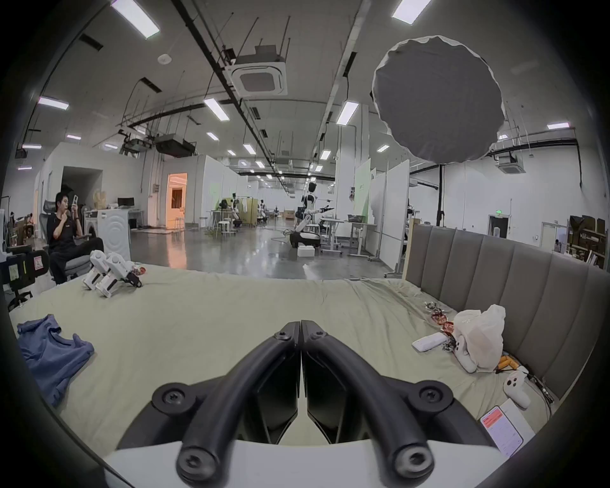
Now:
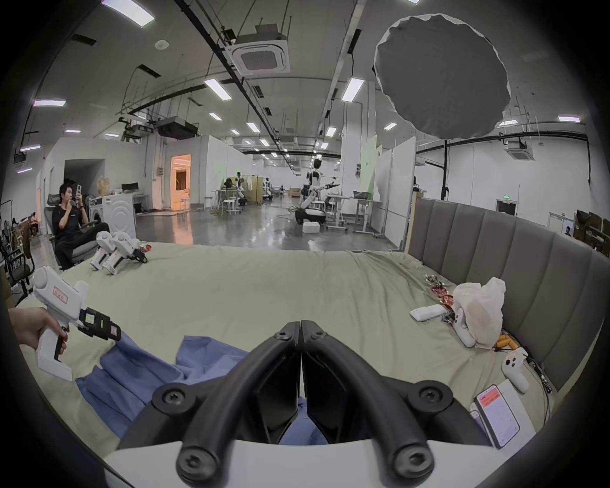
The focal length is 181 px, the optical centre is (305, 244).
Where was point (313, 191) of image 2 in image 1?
[307, 214]
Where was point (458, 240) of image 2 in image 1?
[457, 266]
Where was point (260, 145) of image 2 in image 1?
[255, 167]
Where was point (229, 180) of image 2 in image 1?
[224, 201]
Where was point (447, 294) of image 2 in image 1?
[447, 320]
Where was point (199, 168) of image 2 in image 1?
[195, 187]
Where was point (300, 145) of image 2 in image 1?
[295, 168]
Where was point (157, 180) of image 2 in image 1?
[153, 197]
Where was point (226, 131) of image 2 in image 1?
[223, 151]
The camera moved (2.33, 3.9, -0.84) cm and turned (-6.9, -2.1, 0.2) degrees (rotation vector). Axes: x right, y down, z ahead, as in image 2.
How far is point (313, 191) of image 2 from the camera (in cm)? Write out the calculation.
In image 1: (307, 214)
Lens distortion: small
With the camera's turn undone = (307, 214) rotated by (6.9, 2.1, -0.2) degrees = (314, 191)
Disparity in x = 314 - 313 = 1 px, too small to triangulate
Estimated depth ≈ 391.5 cm
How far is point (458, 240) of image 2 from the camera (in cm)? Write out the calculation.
In image 1: (457, 266)
Lens distortion: too large to triangulate
Estimated depth ≈ 58.6 cm
